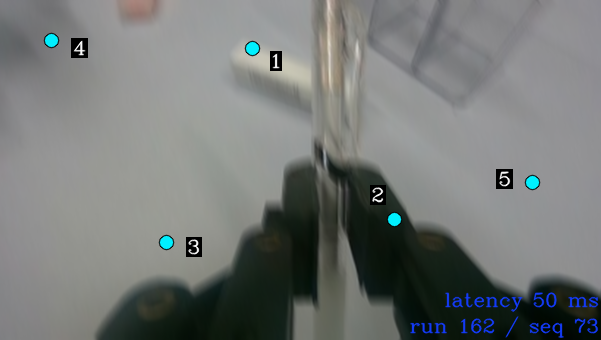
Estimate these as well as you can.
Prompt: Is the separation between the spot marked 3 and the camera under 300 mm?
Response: yes

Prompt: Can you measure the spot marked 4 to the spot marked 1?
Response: around 166 mm

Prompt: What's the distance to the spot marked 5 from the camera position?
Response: around 187 mm

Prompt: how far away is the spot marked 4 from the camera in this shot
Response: around 246 mm

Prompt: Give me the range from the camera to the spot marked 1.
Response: around 211 mm

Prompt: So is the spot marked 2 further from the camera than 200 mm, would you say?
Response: no

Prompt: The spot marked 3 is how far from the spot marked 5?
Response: around 214 mm

